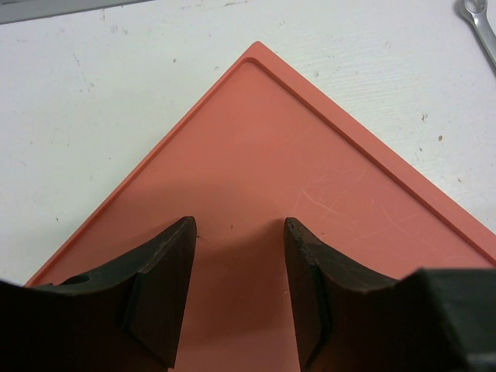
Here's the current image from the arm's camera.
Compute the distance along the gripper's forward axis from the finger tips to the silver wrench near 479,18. 25.1 centimeters.
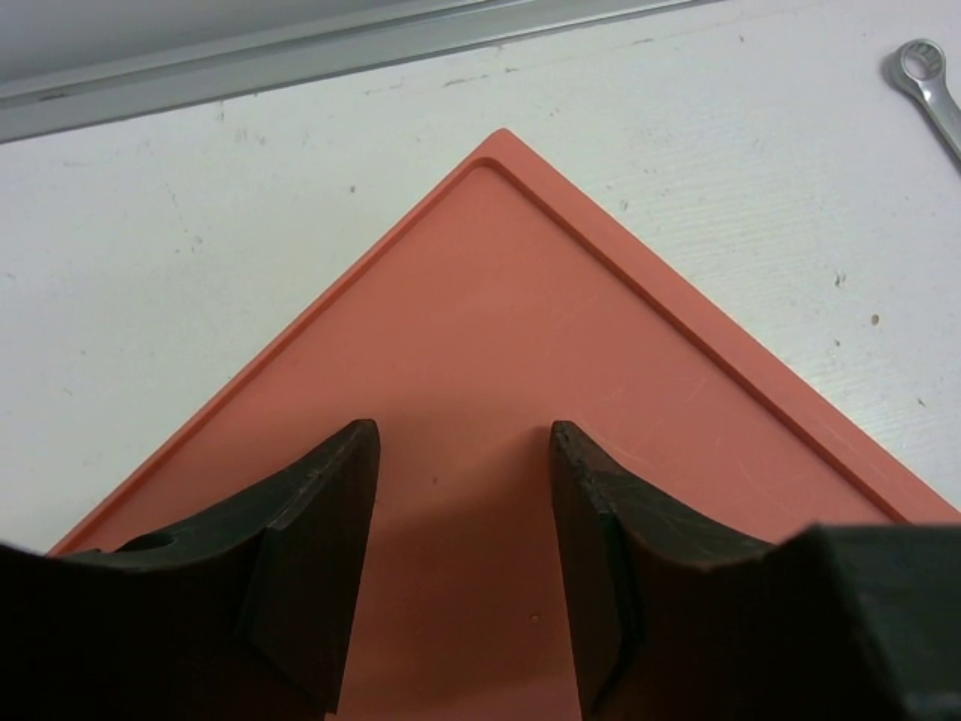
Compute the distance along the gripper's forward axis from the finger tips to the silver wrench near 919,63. 24.6 centimeters.
